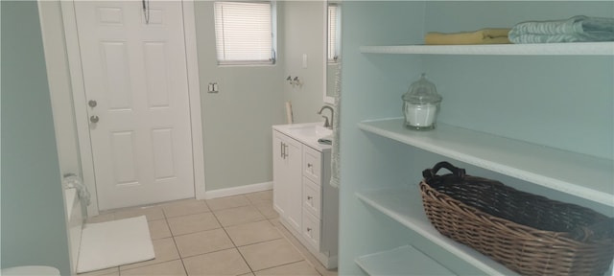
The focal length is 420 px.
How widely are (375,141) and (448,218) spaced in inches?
21.0

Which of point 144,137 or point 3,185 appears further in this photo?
point 144,137

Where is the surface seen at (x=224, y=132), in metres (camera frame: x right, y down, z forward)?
(-0.79, -0.05, 4.04)

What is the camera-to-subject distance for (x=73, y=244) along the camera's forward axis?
2.75 meters

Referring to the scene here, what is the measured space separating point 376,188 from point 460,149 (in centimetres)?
59

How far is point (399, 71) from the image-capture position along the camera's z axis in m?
1.78

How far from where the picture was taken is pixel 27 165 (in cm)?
212

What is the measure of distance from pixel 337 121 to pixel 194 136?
2.30 metres

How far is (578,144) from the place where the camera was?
1270mm

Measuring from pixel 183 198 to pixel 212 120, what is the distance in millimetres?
837

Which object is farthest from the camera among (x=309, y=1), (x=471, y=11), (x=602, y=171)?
(x=309, y=1)

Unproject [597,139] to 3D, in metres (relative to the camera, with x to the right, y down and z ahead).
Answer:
(0.85, 0.00, 1.22)

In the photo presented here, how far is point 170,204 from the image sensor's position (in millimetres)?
3975

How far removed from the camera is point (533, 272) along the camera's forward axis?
113cm

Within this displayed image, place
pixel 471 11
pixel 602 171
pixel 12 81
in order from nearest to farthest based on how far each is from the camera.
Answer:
pixel 602 171 < pixel 471 11 < pixel 12 81

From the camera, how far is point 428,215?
1.47 metres

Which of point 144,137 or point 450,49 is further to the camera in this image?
point 144,137

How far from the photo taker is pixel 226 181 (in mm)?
4156

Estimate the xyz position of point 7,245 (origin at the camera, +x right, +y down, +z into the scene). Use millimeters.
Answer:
(-1517, 546, 2111)

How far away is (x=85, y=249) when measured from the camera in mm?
3053

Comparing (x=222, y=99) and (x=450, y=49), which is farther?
(x=222, y=99)

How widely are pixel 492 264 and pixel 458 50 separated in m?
0.65

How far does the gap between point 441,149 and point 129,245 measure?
103 inches
